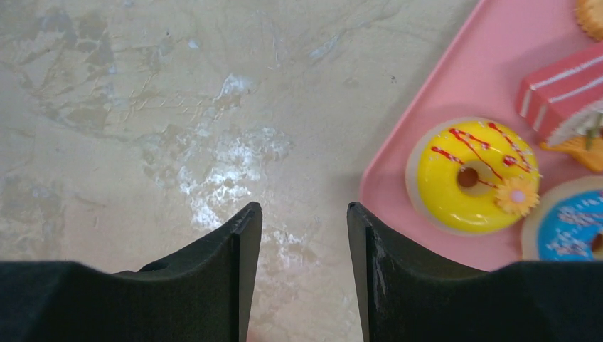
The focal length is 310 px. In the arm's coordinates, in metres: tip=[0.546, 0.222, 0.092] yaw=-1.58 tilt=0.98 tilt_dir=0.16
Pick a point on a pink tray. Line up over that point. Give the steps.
Pink tray: at (520, 33)
Where the gripper would land: (329, 203)
Error right in the image ≈ 0.120 m
Error up in the image ≈ 0.103 m
Image right, in the arm's axes = (cos(yaw), sin(yaw)) = (cos(-1.58), sin(-1.58)) = (-0.009, -1.000)
Image up, in the arm's axes = (-sin(yaw), cos(yaw)) = (1.000, -0.009)
Move = error right × image right + error up × image up = 0.120 × (-0.009, -1.000) + 0.103 × (1.000, -0.009) = (0.102, -0.121) m
Target = tip + move = (0.546, 0.222) + (0.102, -0.121) = (0.648, 0.101) m
Length of the move = √(0.102² + (-0.121)²) = 0.158 m
Lined up before moving (within 0.02 m)? 0.158 ≥ 0.02, so no
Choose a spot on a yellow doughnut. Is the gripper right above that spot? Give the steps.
Yellow doughnut: at (471, 167)
Where the gripper would land: (329, 203)
Error right in the image ≈ 0.089 m
Error up in the image ≈ 0.023 m
Image right, in the arm's axes = (cos(yaw), sin(yaw)) = (cos(-1.58), sin(-1.58)) = (-0.009, -1.000)
Image up, in the arm's axes = (-sin(yaw), cos(yaw)) = (1.000, -0.009)
Move = error right × image right + error up × image up = 0.089 × (-0.009, -1.000) + 0.023 × (1.000, -0.009) = (0.022, -0.089) m
Target = tip + move = (0.546, 0.222) + (0.022, -0.089) = (0.568, 0.133) m
Length of the move = √(0.022² + (-0.089)²) = 0.092 m
Lined up (within 0.02 m)? 0.092 ≥ 0.02, so no
